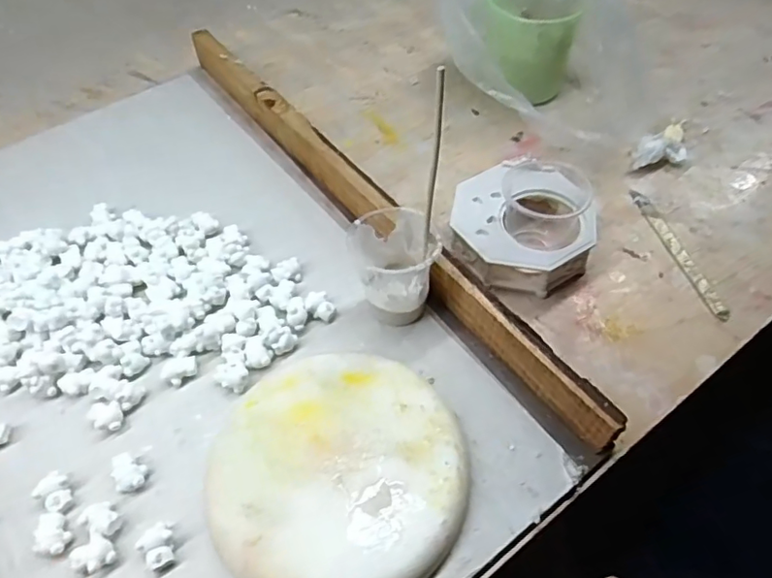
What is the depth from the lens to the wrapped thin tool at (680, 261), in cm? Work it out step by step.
Opposite edges: (632, 189), (726, 321)
Actual size across the line of sight ≈ 13.8 cm
Apparent size = √((726 - 632)² + (321 - 189)²) = 162 px
Focal length ≈ 560 px
Depth = focal length × actual size / apparent size = 560 × 13.8 / 162 = 47.7 cm
